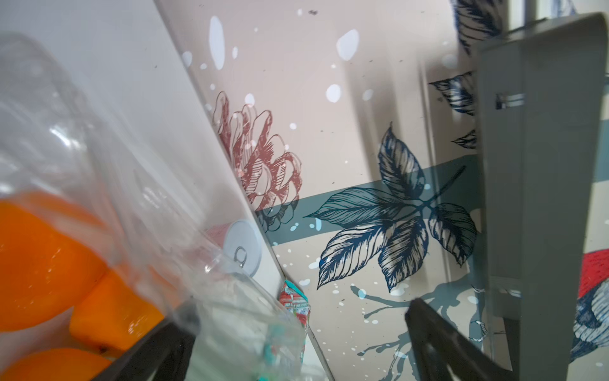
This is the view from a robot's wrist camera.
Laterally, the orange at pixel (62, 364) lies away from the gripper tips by 5.7in to the left.
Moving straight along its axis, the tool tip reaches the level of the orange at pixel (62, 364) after 0.2in.
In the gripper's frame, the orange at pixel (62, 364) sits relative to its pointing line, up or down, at 2.2in down.
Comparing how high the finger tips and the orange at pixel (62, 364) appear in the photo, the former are higher.
